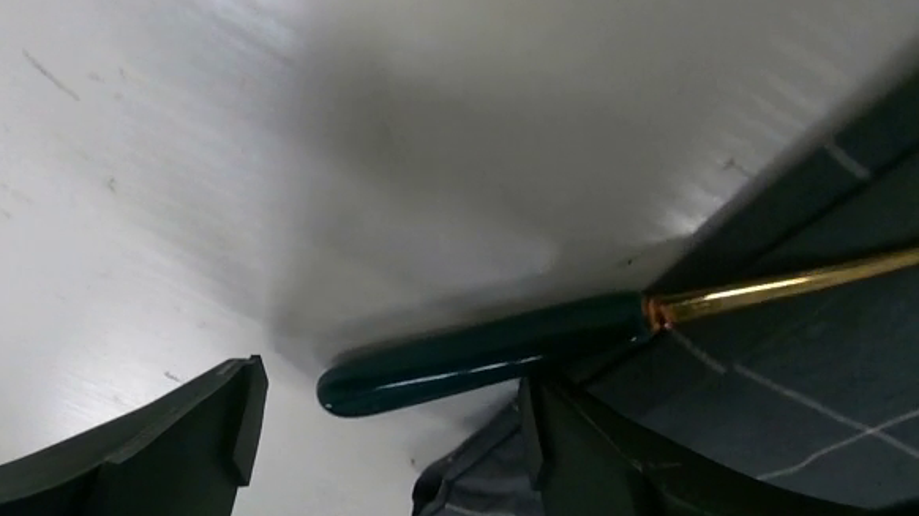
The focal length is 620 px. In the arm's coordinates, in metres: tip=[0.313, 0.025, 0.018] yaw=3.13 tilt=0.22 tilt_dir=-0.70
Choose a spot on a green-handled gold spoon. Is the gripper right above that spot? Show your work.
Green-handled gold spoon: pixel (425, 370)
Going straight down, the gripper lands at: (388, 377)
Error right in the picture: about 0.009 m
Error up in the picture: about 0.005 m
Picture right, in the arm's axes = (cos(yaw), sin(yaw)) = (cos(3.13), sin(3.13)) = (-1.000, 0.012)
Picture up, in the arm's axes = (-sin(yaw), cos(yaw)) = (-0.012, -1.000)
Move = error right * picture right + error up * picture up = 0.009 * (-1.000, 0.012) + 0.005 * (-0.012, -1.000) = (-0.009, -0.005) m
New position = tip + move = (0.313, 0.025) + (-0.009, -0.005) = (0.304, 0.020) m
Distance to move = sqrt((-0.009)^2 + (-0.005)^2) = 0.010 m
Lined up (within 0.02 m)? 0.010 < 0.02, so yes
